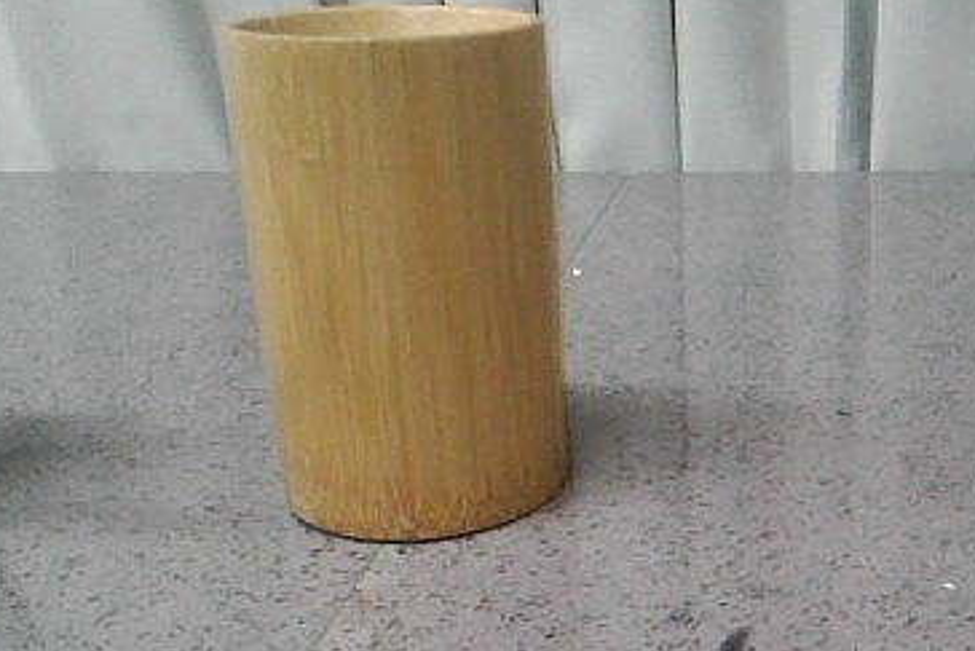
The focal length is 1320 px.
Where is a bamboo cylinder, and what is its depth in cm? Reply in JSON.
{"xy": [389, 124], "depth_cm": 31.0}
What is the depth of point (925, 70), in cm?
72.3
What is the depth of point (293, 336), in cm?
33.4
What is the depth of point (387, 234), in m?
0.32
